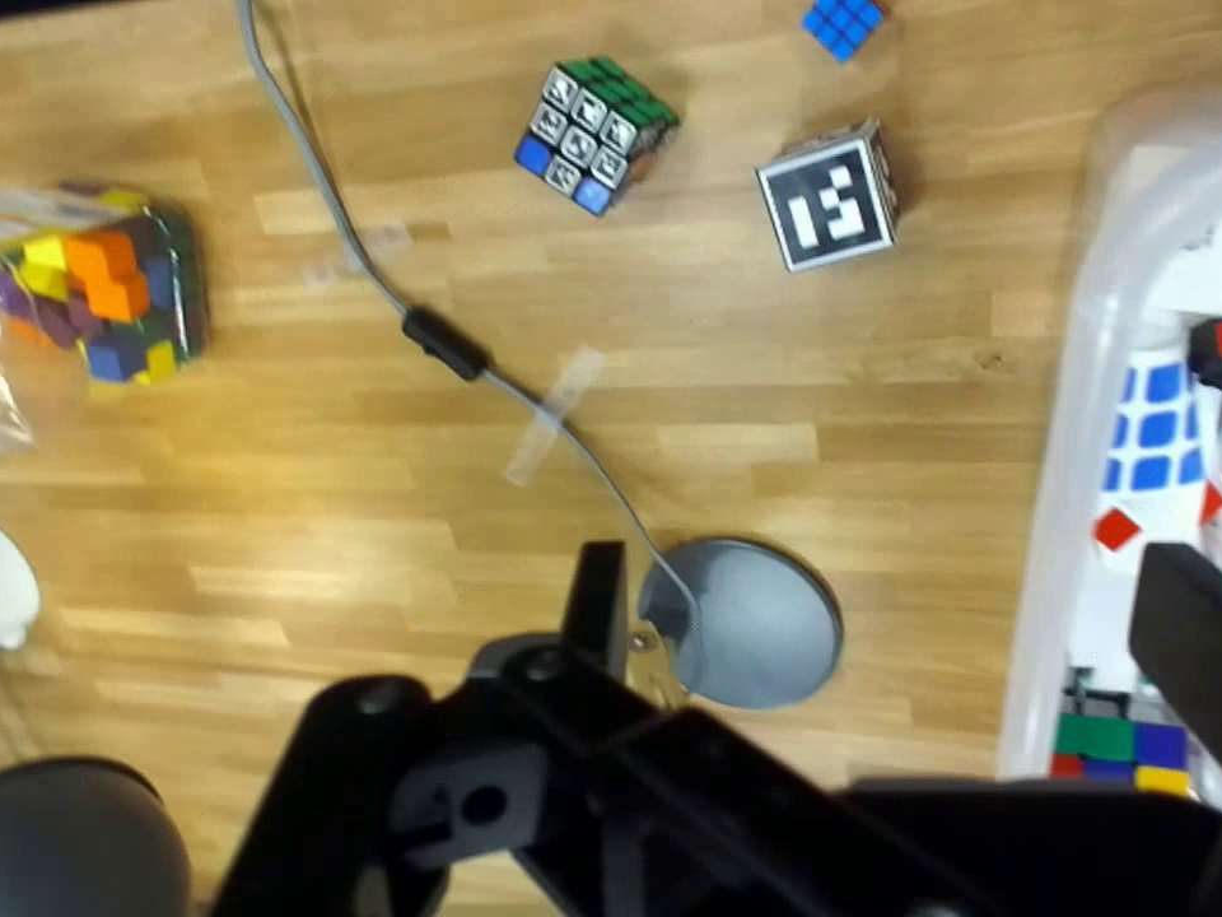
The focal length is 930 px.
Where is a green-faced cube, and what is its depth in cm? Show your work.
Location: (600, 131)
Edges: (547, 183), (632, 78)
Span in pixels = √((632 - 547)² + (183 - 78)²) = 135 px
Physical span ≈ 7.2 cm
Distance from the camera = focal length × physical span / span in pixels = 930 × 7.2 / 135 = 49.6 cm
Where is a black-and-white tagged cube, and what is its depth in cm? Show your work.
Location: (826, 180)
Edges: (770, 217), (888, 179)
Span in pixels = √((888 - 770)² + (217 - 179)²) = 124 px
Physical span ≈ 6.1 cm
Distance from the camera = focal length × physical span / span in pixels = 930 × 6.1 / 124 = 45.8 cm
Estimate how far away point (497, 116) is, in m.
0.544
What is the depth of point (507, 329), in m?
0.611
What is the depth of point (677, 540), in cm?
65.4
